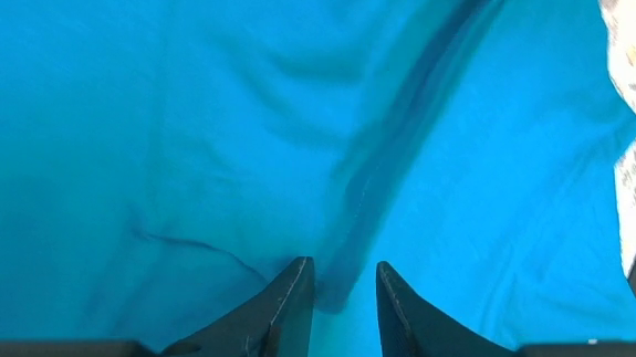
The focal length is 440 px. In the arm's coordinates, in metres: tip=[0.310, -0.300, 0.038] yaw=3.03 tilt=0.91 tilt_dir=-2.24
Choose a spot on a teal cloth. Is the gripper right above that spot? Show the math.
Teal cloth: pixel (222, 113)
Where the gripper would land: (314, 257)
Error right in the picture ≈ -0.034 m
Error up in the picture ≈ 0.052 m
Picture right, in the arm's axes = (cos(yaw), sin(yaw)) = (cos(3.03), sin(3.03)) = (-0.994, 0.111)
Picture up, in the arm's axes = (-sin(yaw), cos(yaw)) = (-0.111, -0.994)
Move = error right * picture right + error up * picture up = -0.034 * (-0.994, 0.111) + 0.052 * (-0.111, -0.994) = (0.028, -0.055) m
Target = tip + move = (0.310, -0.300) + (0.028, -0.055) = (0.338, -0.355) m
Distance to move = sqrt(0.028^2 + (-0.055)^2) = 0.062 m
Lined up (within 0.02 m)? 0.062 >= 0.02, so no
